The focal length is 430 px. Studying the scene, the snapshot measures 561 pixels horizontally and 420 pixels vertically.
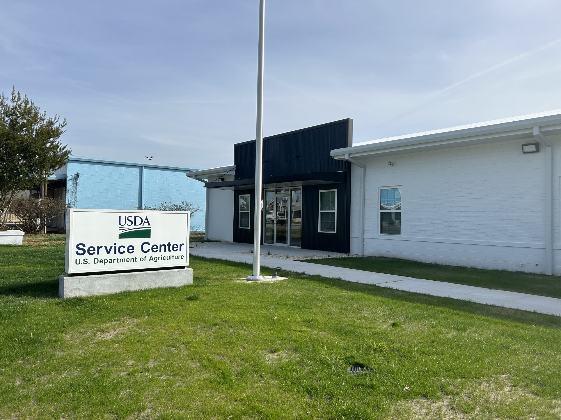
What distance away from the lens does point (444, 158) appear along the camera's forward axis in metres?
12.2

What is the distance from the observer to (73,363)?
414cm

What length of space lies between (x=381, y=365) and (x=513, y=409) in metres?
1.17

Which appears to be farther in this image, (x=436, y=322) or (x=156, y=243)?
(x=156, y=243)

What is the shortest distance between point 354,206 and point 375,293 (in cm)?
744

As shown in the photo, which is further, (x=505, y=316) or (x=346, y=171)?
(x=346, y=171)

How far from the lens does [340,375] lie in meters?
3.96

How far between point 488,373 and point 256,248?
17.4 feet

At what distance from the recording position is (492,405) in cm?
342

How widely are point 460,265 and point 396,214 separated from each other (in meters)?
2.60

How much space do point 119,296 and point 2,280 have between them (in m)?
2.79

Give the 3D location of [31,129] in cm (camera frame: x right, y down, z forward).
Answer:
(-1027, -332, 1772)

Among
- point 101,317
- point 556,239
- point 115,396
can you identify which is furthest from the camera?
point 556,239

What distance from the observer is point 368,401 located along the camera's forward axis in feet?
11.4

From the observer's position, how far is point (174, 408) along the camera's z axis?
11.0 feet

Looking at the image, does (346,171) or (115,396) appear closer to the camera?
(115,396)

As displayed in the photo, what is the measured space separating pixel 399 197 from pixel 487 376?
9.91m

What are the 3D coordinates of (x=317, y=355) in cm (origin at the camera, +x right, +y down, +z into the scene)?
(38, 149, 439)

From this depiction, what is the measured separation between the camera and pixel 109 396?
137 inches

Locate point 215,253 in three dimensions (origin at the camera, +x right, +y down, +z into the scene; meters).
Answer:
(-2.14, 1.44, 14.16)

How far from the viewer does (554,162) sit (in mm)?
10039

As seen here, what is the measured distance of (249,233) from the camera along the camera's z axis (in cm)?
1917

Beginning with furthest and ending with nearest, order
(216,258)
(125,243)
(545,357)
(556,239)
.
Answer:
(216,258), (556,239), (125,243), (545,357)
